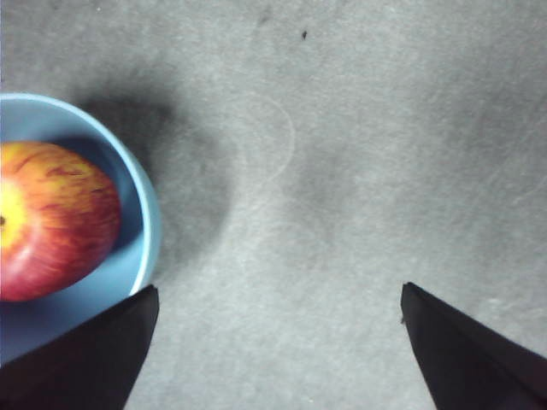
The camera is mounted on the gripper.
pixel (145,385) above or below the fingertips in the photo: below
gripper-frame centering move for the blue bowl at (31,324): left by 13 cm / down by 6 cm
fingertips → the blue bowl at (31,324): 15 cm
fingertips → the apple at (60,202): 10 cm
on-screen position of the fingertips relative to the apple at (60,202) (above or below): below
